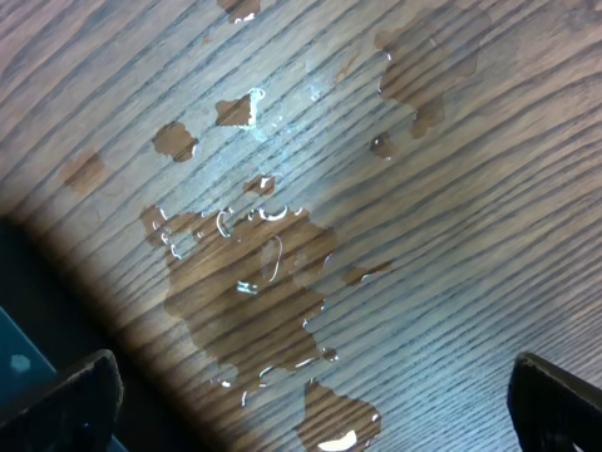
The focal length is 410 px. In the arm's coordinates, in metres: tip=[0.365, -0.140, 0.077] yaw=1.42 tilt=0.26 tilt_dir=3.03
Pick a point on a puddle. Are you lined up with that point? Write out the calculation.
Puddle: at (253, 289)
Spot straight below the gripper: (315, 271)
Error right in the image ≈ -0.027 m
Error up in the image ≈ -0.008 m
Image right, in the arm's axes = (cos(yaw), sin(yaw)) = (cos(1.42), sin(1.42)) = (0.150, 0.989)
Image up, in the arm's axes = (-sin(yaw), cos(yaw)) = (-0.989, 0.150)
Move = error right * image right + error up * image up = -0.027 * (0.150, 0.989) + (-0.008) * (-0.989, 0.150) = (0.004, -0.028) m
Target = tip + move = (0.365, -0.140) + (0.004, -0.028) = (0.369, -0.168) m
Distance to move = sqrt(0.004^2 + (-0.028)^2) = 0.028 m
Lined up (within 0.02 m)? 0.028 >= 0.02, so no
